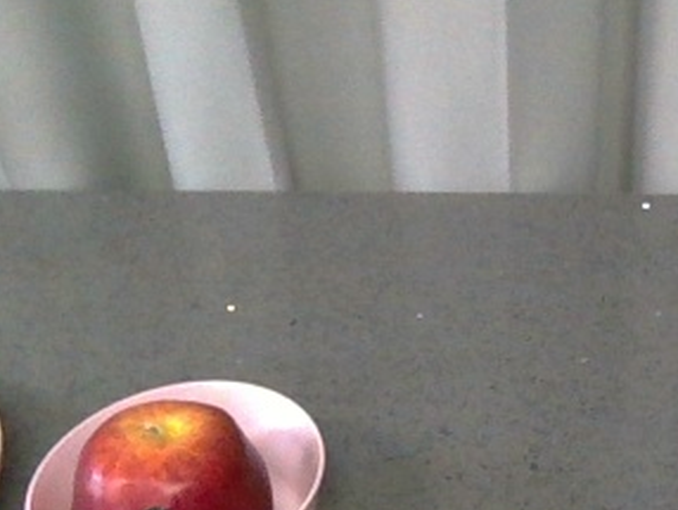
How far does the camera sit from the apple at [171, 482] (centimetres)?
Roughly 36.4 cm.

Tell me the distance from the camera to the spot at [532, 43]. Report lengths in centimetres.
Roughly 64.5 cm.

I want to know how far the bowl at [290, 468] is from the camera. Report lengths in centimetres.
Roughly 43.3 cm.

Is the spot at [247, 461] nearer to the camera than the spot at [392, 53], or the other way round?
The spot at [247, 461].

What's the depth of the spot at [522, 155] in this frame (centimetres)?
Roughly 68.6 cm.

Looking at this photo, what's the depth of the spot at [619, 209] (centimetres)?
Roughly 67.7 cm.

